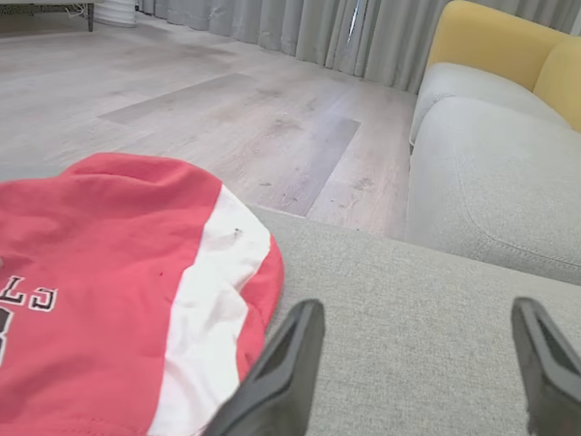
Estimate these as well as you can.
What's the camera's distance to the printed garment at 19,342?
19 cm

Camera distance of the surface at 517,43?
244 cm

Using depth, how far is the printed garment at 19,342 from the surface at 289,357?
14 cm

